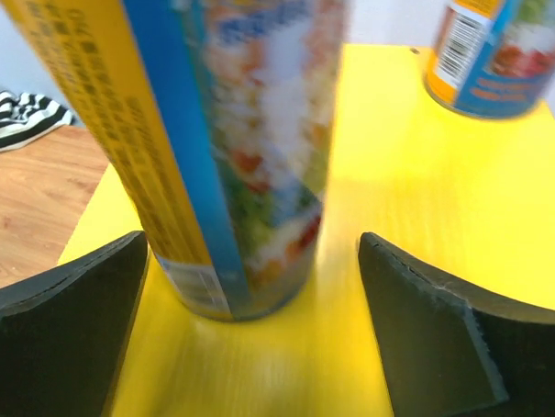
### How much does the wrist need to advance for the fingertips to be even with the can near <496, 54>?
7.8 cm

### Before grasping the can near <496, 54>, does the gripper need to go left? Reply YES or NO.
NO

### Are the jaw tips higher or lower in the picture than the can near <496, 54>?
lower

